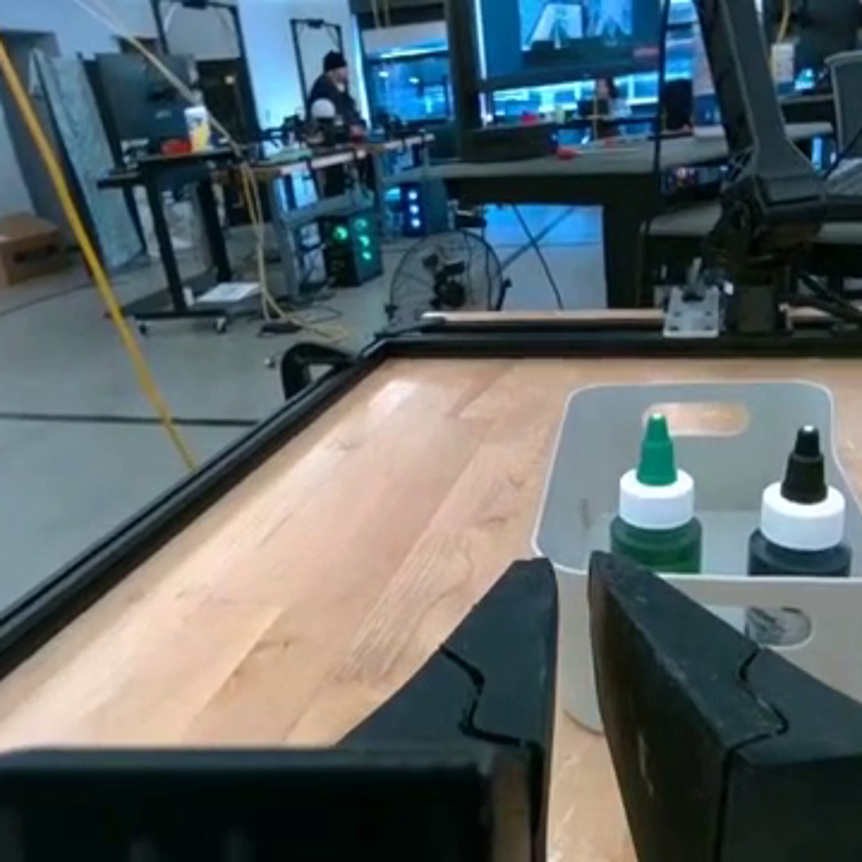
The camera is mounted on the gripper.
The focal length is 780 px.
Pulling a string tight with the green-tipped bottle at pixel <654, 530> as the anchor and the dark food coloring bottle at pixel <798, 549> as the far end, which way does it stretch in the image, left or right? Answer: right
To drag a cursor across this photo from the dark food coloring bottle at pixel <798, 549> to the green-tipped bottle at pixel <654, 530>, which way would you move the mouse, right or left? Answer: left
